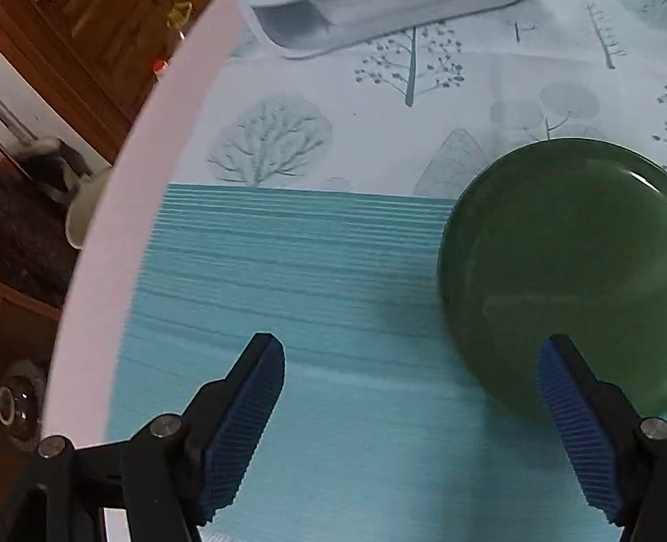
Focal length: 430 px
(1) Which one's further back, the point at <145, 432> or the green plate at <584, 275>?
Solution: the green plate at <584, 275>
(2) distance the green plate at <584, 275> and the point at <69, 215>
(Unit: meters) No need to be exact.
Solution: 1.35 m
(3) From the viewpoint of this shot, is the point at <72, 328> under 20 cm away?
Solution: no
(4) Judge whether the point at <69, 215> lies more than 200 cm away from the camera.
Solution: no
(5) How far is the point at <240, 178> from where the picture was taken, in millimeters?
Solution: 295 mm
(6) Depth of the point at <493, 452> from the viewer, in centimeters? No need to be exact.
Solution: 20 cm
